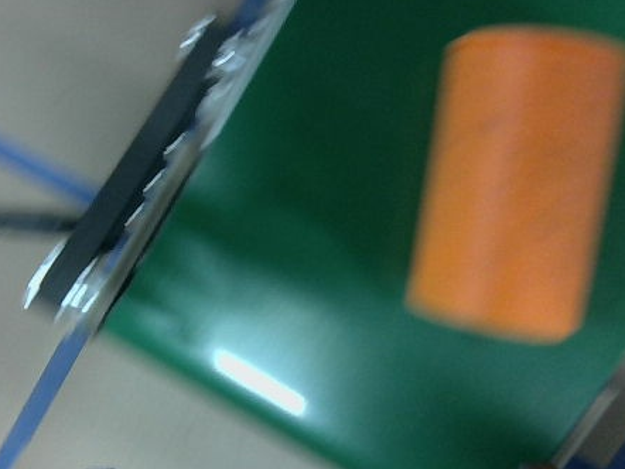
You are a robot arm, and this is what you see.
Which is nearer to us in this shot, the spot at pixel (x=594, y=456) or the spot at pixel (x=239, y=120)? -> the spot at pixel (x=239, y=120)
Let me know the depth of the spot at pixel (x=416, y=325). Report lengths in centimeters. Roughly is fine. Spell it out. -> twenty-three centimetres
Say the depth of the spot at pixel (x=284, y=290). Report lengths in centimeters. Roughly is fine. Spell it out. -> twenty-three centimetres
